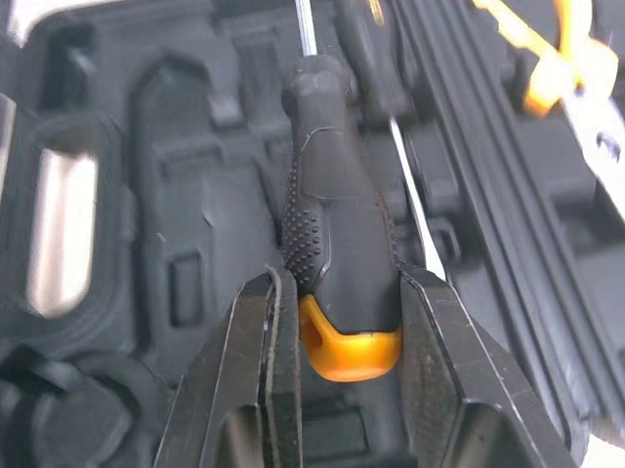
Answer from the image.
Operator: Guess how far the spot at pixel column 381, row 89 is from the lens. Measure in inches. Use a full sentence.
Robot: Relative to the camera, the spot at pixel column 381, row 89 sits at a depth of 6.3 in.
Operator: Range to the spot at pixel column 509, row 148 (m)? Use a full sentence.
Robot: In camera coordinates, the spot at pixel column 509, row 148 has a depth of 0.142 m.
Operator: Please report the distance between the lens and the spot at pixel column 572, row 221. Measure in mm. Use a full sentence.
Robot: The distance from the camera to the spot at pixel column 572, row 221 is 136 mm.
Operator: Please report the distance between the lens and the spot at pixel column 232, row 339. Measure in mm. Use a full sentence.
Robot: The camera is separated from the spot at pixel column 232, row 339 by 66 mm.
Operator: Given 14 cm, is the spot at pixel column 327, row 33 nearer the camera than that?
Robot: no
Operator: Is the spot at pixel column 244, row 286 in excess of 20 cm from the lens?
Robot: no
